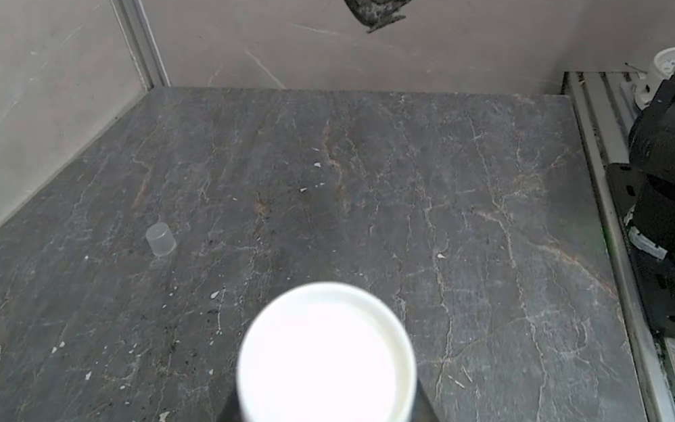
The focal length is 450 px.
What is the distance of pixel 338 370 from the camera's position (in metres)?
0.061

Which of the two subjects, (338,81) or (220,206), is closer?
(220,206)

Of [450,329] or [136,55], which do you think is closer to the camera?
[450,329]

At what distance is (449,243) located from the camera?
0.472 m

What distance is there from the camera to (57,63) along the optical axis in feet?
2.186

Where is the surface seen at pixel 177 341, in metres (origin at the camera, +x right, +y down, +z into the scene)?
(-0.147, 0.109, 0.432)

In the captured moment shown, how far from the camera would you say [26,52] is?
0.618 meters

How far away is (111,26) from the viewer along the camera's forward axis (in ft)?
2.477

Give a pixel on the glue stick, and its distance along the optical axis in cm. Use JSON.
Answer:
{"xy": [324, 397], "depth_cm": 5.8}

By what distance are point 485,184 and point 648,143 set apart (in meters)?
0.190

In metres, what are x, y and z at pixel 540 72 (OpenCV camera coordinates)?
(0.310, -0.200, 0.677)

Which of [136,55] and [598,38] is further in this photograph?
[136,55]

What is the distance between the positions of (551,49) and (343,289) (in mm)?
701

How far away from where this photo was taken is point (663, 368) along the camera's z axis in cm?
36.7

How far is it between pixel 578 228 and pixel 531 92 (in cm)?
31.2

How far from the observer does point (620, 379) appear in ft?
1.185

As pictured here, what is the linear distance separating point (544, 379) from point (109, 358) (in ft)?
1.216

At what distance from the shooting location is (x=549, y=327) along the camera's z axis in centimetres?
39.6
